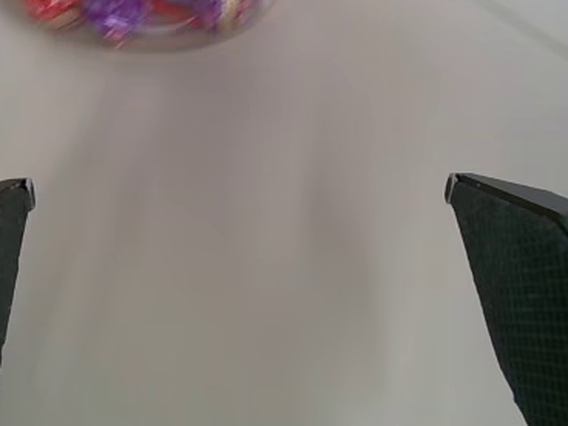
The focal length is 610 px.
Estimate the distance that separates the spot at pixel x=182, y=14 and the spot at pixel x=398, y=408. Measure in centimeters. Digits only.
14.2
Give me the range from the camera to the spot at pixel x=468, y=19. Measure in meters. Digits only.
0.265
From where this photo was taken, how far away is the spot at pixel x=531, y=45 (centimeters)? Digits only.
26.1
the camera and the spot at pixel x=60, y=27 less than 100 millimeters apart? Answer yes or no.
no
